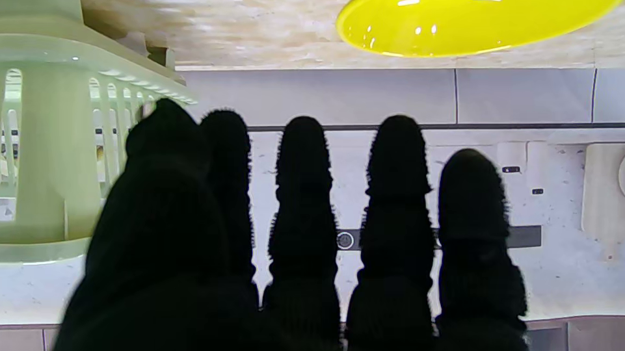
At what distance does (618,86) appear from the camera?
56.2 cm

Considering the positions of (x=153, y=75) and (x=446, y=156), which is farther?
(x=446, y=156)

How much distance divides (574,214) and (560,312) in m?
0.17

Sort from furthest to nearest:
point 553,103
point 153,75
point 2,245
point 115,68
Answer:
1. point 553,103
2. point 153,75
3. point 115,68
4. point 2,245

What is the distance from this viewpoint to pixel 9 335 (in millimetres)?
620

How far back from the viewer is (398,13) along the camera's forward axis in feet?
0.77

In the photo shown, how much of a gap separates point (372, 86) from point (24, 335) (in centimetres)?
72.3

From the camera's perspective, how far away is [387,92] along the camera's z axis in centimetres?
57.0

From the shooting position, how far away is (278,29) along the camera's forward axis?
35.7cm

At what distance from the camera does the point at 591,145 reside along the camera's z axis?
0.57 meters

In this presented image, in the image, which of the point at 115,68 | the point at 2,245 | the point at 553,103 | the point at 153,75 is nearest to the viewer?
the point at 2,245

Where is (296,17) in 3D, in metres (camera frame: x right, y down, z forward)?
(-0.015, -0.146, 0.323)

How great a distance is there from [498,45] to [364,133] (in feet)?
1.09

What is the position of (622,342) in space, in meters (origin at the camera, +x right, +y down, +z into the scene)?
(0.535, 0.288, 0.596)

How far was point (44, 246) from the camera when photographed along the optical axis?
0.23m

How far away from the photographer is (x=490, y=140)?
575mm

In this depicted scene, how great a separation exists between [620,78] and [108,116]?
735mm

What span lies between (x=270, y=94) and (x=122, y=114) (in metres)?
0.29

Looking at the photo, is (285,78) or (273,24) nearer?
(273,24)

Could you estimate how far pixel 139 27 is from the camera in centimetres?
35.5

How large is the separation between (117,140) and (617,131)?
725mm

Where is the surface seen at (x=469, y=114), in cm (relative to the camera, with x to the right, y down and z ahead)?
(25.8, -10.0, 57.2)

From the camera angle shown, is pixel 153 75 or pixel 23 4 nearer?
pixel 23 4
